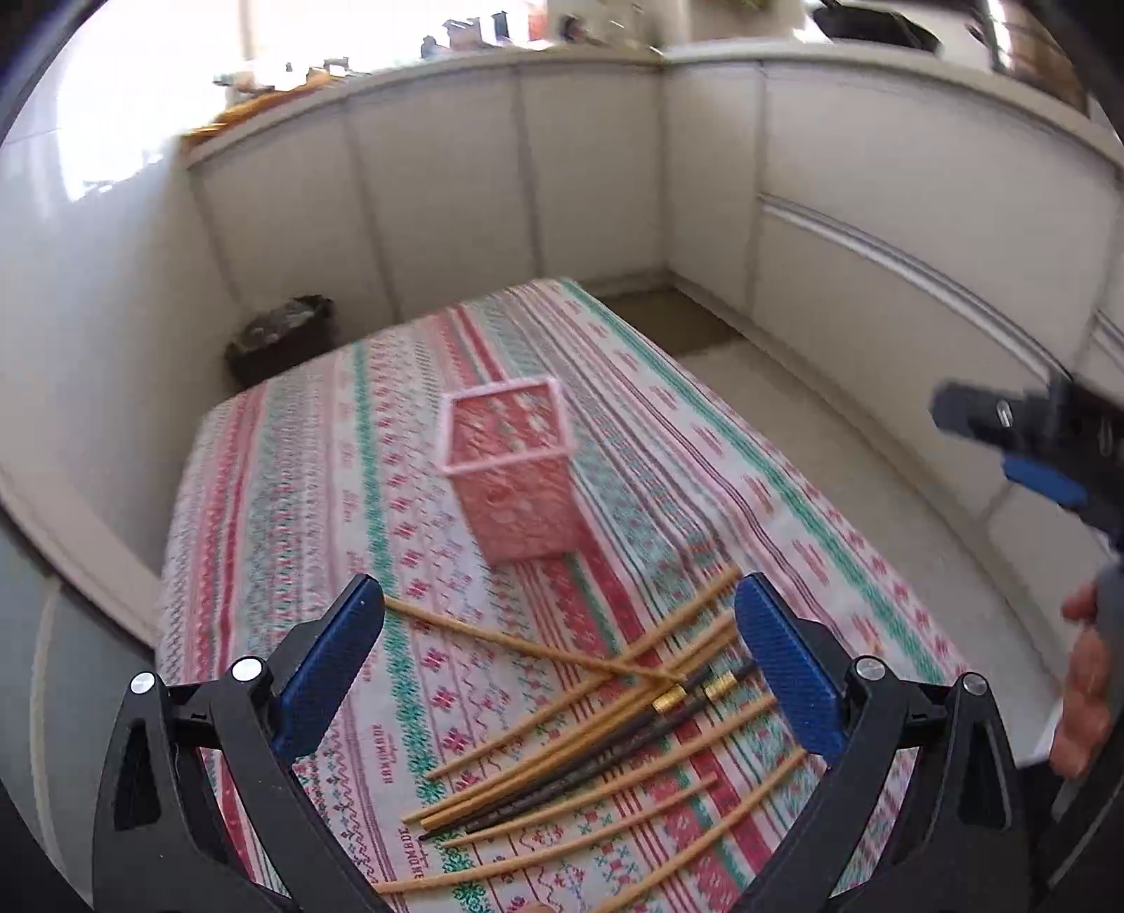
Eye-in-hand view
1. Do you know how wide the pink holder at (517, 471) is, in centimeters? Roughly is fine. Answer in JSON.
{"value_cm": 7}
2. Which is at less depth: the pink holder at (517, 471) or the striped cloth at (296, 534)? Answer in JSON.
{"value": "pink holder"}
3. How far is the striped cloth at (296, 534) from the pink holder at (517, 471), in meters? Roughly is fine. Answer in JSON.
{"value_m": 0.23}
